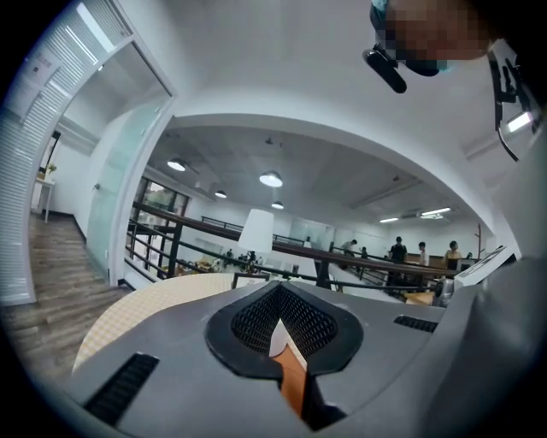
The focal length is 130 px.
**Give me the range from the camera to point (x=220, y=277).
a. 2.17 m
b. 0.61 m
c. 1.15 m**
b

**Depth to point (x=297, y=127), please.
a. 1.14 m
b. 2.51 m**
a

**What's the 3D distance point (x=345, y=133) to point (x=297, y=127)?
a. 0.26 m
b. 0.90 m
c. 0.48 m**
c

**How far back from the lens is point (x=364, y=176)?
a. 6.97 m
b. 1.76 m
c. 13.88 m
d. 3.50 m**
d

